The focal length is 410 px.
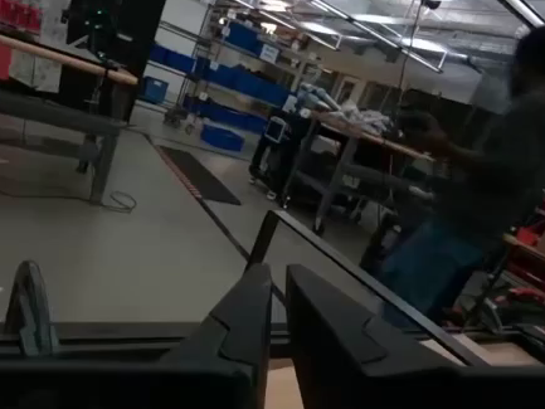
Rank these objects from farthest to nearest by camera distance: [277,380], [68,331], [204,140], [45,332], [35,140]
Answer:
1. [204,140]
2. [35,140]
3. [277,380]
4. [68,331]
5. [45,332]

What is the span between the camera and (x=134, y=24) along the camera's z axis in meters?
2.823

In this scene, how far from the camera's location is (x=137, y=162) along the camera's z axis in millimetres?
3564

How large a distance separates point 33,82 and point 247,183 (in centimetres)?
265.2

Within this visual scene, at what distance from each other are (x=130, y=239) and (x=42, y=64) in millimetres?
1044

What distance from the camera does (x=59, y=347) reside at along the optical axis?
0.291m

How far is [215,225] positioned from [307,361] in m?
2.902

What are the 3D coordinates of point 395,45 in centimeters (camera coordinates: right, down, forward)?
(142.6, -184.7, 489.8)

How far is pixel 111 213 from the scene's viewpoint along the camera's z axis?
245.8cm

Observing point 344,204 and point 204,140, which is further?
point 204,140

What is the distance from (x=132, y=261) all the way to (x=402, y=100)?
155.94 inches

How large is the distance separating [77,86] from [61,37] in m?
0.276

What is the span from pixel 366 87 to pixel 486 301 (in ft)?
10.934

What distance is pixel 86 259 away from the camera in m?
1.884

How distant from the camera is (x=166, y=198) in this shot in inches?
121.11

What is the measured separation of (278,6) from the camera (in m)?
4.918

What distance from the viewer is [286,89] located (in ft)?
16.619

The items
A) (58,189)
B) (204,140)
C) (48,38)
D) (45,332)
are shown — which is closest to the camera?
(45,332)

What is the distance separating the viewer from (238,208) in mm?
3545

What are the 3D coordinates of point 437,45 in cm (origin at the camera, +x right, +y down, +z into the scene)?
(185.6, -179.4, 478.4)

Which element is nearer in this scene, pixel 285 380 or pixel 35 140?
pixel 285 380

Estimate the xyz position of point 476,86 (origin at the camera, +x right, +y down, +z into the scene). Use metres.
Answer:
(2.231, -1.298, 4.664)

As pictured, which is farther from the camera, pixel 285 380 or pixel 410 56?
pixel 410 56
